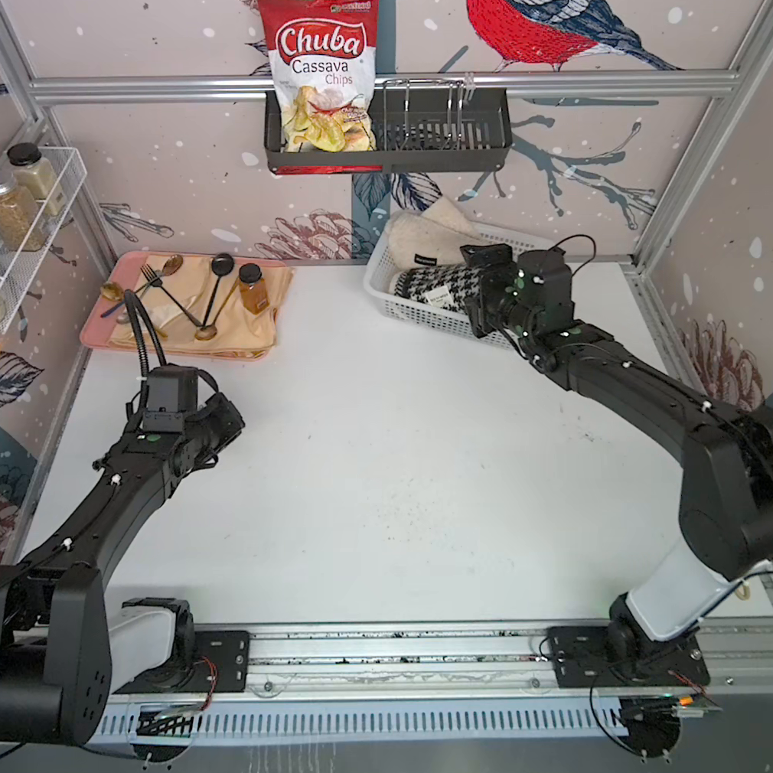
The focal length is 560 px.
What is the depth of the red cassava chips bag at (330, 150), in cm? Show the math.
Real span ≈ 14.9 cm
Edge pixels: (284, 151), (376, 150)
Span in pixels = sqrt((376 - 284)^2 + (151 - 150)^2) = 92 px
Depth = focal length * real span / span in pixels = 560 * 14.9 / 92 = 90.7 cm
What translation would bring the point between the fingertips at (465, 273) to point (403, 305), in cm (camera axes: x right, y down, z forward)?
-8.6, 5.2, 14.9
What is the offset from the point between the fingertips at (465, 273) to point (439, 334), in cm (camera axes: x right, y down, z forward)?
-1.4, 10.6, 17.6
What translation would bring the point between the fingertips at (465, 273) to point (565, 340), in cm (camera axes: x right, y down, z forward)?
7.4, 9.6, -23.0
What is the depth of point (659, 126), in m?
1.063
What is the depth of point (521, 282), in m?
0.708
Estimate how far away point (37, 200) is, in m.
0.816
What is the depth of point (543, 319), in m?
0.697
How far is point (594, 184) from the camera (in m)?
1.161
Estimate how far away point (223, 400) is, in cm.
79.9
